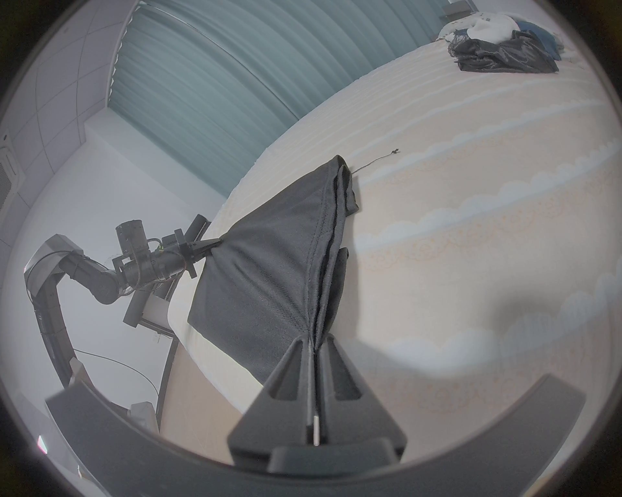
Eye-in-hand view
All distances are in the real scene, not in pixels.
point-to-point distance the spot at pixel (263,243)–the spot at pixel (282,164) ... 346 mm
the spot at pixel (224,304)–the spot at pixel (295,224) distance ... 128 mm
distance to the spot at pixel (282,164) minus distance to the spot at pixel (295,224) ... 274 mm
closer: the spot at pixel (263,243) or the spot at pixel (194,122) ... the spot at pixel (263,243)
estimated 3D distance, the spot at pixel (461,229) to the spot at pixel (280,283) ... 132 mm
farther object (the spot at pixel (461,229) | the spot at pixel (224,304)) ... the spot at pixel (224,304)
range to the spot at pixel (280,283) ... 137 mm
